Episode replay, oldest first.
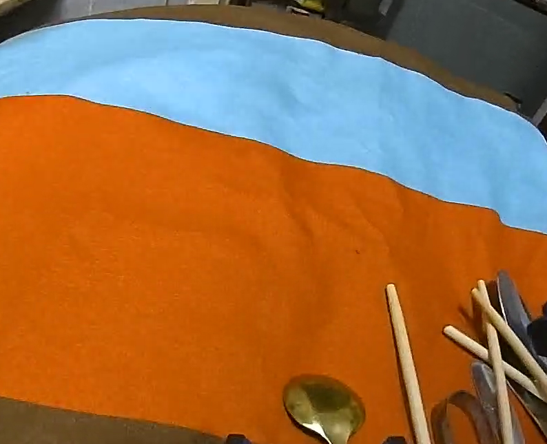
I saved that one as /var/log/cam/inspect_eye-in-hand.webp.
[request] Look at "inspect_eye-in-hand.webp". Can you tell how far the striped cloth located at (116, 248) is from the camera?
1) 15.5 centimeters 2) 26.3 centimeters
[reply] 1
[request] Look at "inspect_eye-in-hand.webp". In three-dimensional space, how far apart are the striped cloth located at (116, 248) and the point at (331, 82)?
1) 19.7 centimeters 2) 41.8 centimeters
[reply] 1
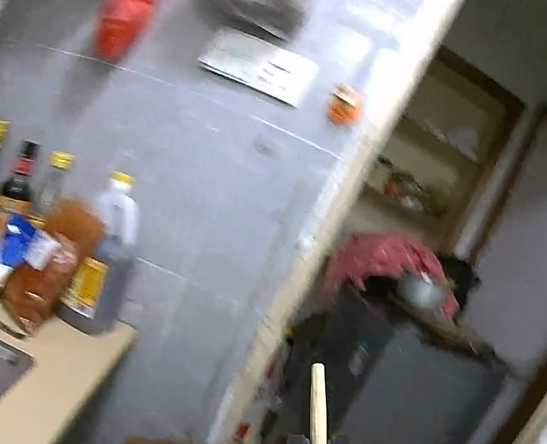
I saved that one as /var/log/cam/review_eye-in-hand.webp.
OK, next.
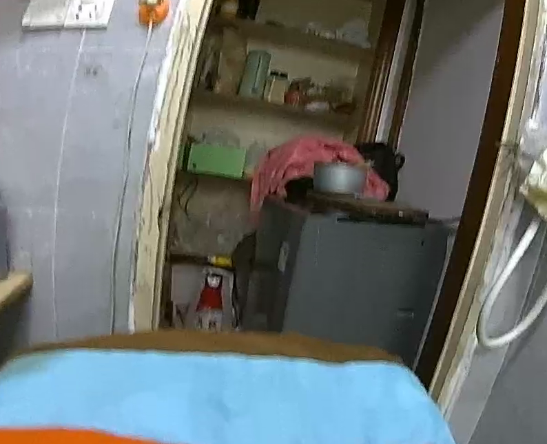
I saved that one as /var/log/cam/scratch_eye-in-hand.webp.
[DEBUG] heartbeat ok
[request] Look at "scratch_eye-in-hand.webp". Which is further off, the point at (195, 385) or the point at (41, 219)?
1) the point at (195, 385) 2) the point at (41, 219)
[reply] 2
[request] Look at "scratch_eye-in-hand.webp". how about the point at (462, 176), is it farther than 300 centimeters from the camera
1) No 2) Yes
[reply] 1
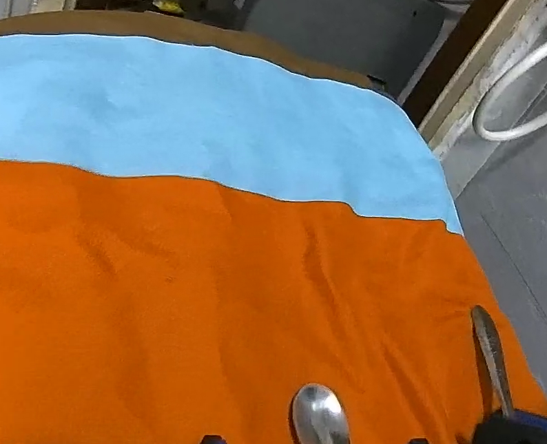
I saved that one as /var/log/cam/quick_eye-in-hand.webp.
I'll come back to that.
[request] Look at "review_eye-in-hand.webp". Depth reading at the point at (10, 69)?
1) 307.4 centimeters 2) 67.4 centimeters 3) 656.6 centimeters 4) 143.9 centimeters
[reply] 2
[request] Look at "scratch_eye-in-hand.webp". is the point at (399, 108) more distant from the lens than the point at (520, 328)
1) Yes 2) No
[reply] 1
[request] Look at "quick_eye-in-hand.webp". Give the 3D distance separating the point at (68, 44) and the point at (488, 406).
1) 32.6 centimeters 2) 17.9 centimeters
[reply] 1
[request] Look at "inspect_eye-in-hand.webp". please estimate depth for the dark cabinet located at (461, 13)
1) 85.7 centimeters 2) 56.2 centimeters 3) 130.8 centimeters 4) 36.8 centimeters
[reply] 1
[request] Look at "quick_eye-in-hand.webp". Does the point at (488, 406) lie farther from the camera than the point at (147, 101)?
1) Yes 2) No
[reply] 2
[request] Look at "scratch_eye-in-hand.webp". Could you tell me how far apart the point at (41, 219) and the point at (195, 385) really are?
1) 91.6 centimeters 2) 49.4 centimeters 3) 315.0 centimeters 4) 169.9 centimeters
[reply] 2
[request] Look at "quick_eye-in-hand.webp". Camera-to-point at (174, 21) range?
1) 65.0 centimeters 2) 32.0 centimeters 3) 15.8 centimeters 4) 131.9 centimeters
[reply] 2
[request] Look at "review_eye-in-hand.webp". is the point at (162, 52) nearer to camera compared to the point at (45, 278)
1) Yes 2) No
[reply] 2
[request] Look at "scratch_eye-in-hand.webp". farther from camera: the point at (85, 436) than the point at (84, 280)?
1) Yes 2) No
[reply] 2
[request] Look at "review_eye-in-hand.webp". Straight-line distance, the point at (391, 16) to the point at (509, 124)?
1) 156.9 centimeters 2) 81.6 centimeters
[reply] 1
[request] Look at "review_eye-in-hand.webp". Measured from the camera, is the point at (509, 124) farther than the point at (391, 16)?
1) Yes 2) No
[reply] 1
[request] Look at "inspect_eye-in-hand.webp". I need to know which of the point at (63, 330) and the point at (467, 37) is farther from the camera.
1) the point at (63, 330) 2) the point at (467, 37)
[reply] 2
